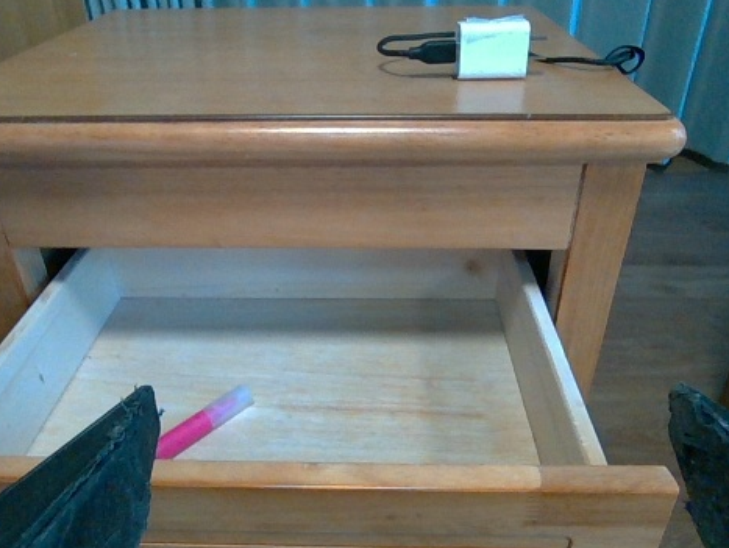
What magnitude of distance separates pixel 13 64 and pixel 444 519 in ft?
1.532

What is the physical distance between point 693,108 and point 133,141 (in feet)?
5.282

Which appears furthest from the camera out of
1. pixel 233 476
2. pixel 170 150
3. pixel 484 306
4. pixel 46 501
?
pixel 484 306

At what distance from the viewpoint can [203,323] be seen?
1.687ft

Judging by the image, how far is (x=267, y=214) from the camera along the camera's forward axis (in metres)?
0.393

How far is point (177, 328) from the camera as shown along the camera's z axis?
508 millimetres

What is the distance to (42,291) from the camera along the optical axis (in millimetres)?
430

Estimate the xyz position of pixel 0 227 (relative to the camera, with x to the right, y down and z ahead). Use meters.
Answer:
(-0.238, -0.031, 0.400)

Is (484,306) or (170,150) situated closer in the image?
(170,150)

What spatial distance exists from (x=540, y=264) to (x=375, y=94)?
0.172 meters

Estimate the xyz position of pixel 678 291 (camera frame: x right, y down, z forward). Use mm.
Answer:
(555, 30, 1105)

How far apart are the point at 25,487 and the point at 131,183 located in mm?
333

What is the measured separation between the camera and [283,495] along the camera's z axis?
0.255 metres

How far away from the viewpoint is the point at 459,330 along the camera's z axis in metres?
0.506

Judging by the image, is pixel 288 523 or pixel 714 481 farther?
pixel 288 523

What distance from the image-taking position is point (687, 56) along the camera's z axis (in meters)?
1.463

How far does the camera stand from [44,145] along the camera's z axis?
358 mm

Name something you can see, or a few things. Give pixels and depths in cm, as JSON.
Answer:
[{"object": "open drawer", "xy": [319, 475], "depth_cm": 25.6}, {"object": "pink marker", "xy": [203, 425], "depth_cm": 40.7}]
